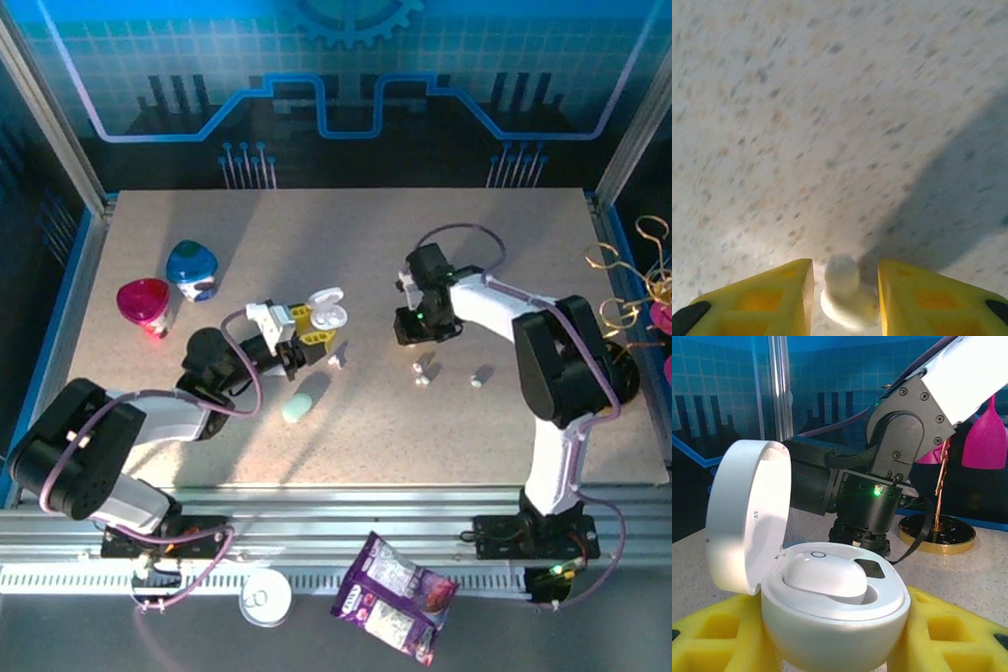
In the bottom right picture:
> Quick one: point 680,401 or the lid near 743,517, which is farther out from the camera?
point 680,401
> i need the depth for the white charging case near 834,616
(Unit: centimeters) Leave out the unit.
5.6
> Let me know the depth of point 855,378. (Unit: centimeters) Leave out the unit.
70.3
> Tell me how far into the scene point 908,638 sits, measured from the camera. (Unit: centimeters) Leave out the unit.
6.1
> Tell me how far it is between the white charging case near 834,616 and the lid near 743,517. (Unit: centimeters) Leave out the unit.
2.8
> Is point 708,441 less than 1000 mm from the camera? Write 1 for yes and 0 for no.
1
